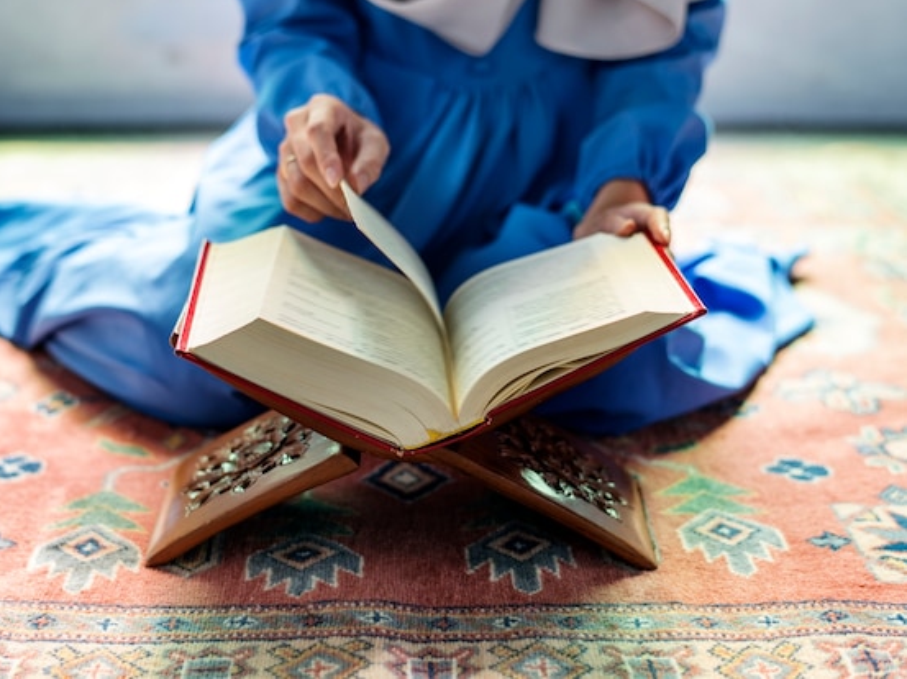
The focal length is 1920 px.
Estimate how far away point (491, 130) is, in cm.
149.2
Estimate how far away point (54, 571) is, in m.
1.244
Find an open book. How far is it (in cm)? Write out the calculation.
Location: (410, 341)
Edge pixels: (174, 337), (701, 312)
Apparent size = √((701 - 174)² + (337 - 312)²) = 528 px
True size ≈ 32.1 cm
Depth = focal length · true size / apparent size = 1920 · 32.1 / 528 = 116.7 cm
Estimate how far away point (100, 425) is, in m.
1.470
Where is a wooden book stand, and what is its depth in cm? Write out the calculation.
Location: (486, 456)
Edge pixels: (171, 481), (638, 486)
Apparent size = √((638 - 171)² + (486 - 481)²) = 467 px
True size ≈ 30.6 cm
Depth = focal length · true size / apparent size = 1920 · 30.6 / 467 = 125.8 cm
